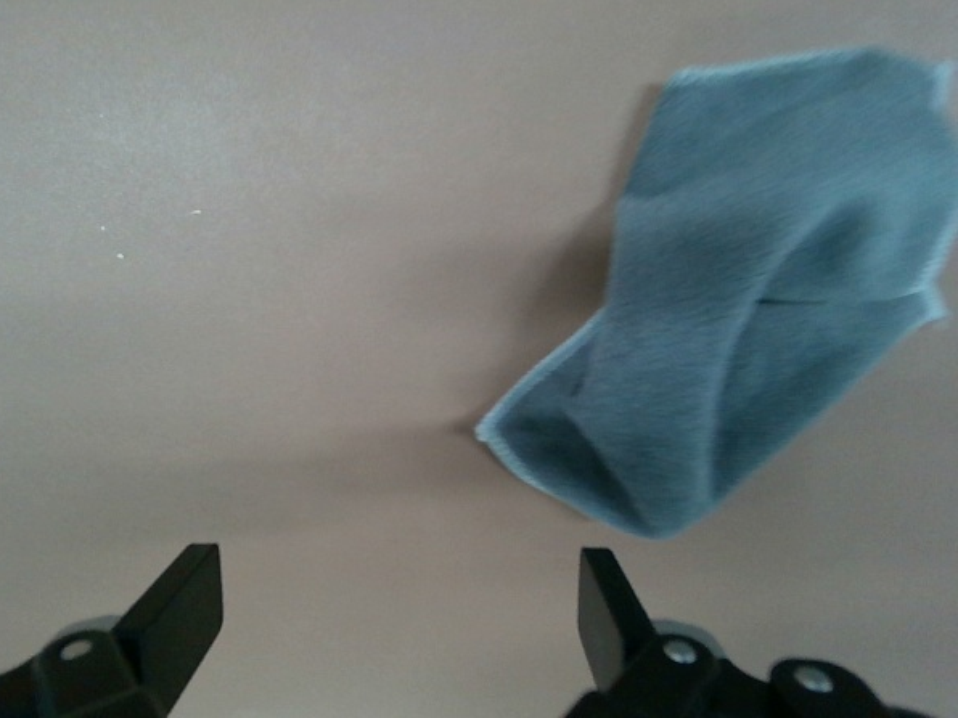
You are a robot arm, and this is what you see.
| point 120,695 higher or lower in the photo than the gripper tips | lower |
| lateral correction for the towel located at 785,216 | right |
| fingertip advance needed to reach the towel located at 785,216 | 6 centimetres |
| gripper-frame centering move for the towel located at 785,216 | right: 13 centimetres; up: 9 centimetres |
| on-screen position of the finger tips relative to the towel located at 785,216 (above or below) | below |
